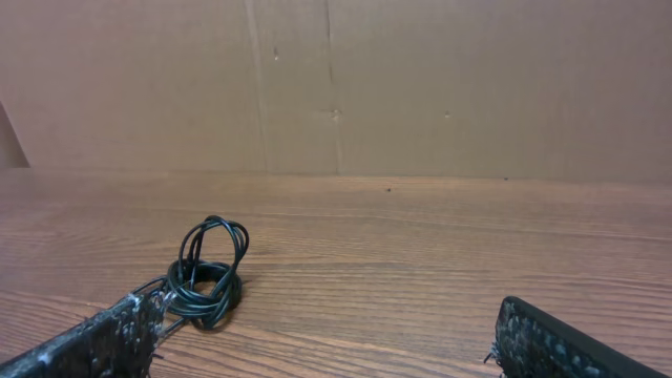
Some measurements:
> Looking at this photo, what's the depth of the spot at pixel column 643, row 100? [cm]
I'd estimate 49.1cm.
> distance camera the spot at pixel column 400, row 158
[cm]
Maybe 61.6cm.
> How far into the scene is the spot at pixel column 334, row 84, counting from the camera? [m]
Maybe 0.592m.
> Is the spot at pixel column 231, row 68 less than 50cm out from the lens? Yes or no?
no
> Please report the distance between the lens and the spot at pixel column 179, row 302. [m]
The spot at pixel column 179, row 302 sits about 0.339m away.
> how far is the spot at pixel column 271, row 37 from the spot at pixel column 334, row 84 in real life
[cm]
approx 13.6cm
